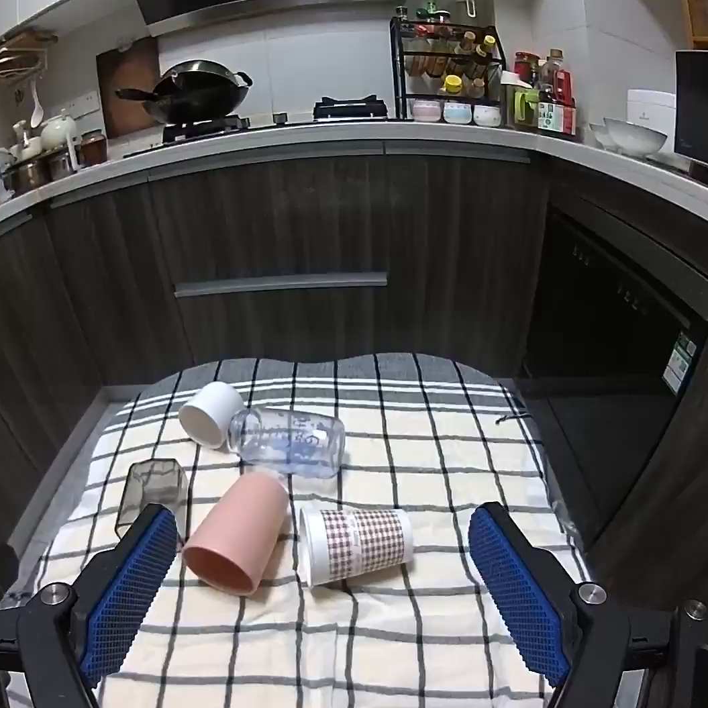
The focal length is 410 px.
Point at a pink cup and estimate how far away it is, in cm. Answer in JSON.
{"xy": [228, 551], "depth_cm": 31.3}
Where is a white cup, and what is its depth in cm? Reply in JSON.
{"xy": [206, 417], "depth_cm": 47.1}
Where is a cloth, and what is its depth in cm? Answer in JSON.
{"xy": [384, 687], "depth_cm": 26.8}
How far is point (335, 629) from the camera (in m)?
0.31
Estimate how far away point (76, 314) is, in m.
1.14
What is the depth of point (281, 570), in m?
0.37
